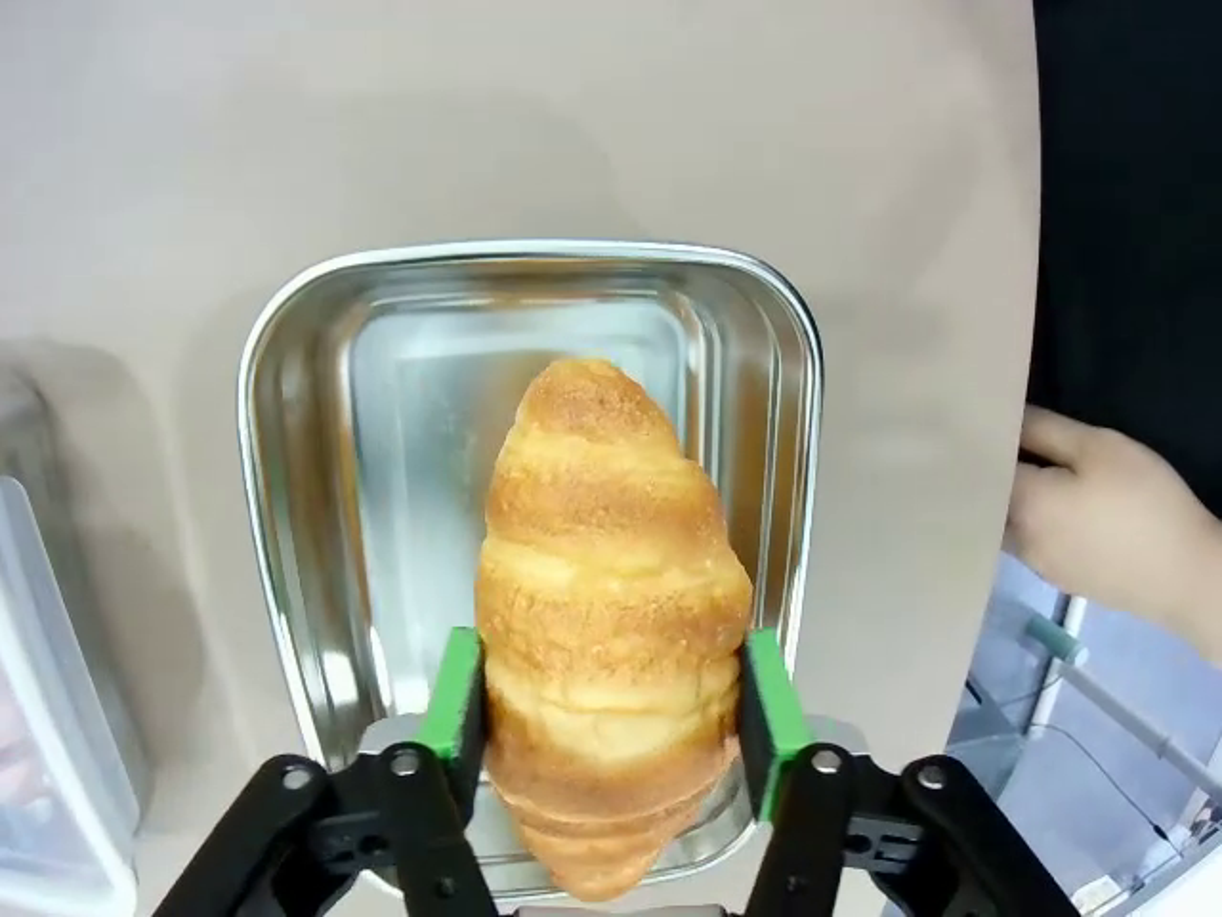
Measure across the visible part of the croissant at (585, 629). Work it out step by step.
Physical span ≈ 5.2 cm
Endpoints: (478, 629), (745, 629)
Apparent span = 745 - 478 = 267 px
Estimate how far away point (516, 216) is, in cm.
18.0
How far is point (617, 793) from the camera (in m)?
0.12
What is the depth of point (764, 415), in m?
0.17
